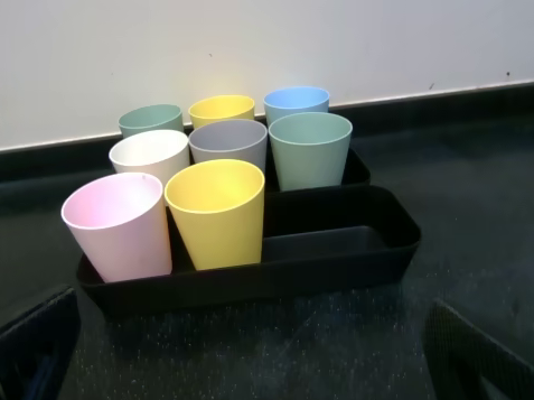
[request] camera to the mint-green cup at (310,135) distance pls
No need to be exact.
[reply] 371 millimetres or so.
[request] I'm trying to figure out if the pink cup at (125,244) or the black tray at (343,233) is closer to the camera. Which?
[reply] The pink cup.
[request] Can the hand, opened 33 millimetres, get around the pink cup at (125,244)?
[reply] Nope.
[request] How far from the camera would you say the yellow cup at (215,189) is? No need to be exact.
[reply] Its depth is about 301 millimetres.
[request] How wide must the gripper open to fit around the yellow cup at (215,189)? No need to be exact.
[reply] That'd be about 64 millimetres.
